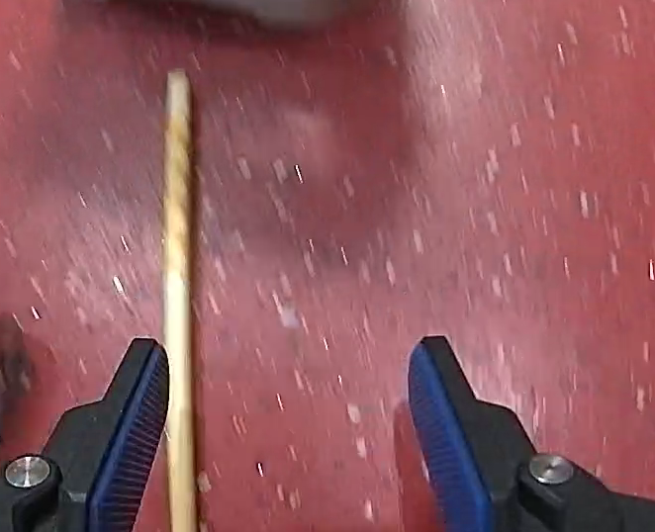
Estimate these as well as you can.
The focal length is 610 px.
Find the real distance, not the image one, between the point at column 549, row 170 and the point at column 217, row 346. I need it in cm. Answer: 11.3
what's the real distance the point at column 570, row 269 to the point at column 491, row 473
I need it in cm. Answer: 9.6
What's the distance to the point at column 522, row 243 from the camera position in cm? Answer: 17.1
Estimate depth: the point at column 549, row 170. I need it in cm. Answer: 17.8
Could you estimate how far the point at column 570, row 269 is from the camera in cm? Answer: 16.6
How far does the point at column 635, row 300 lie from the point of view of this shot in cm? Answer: 15.9
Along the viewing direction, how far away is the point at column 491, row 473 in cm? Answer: 8.6
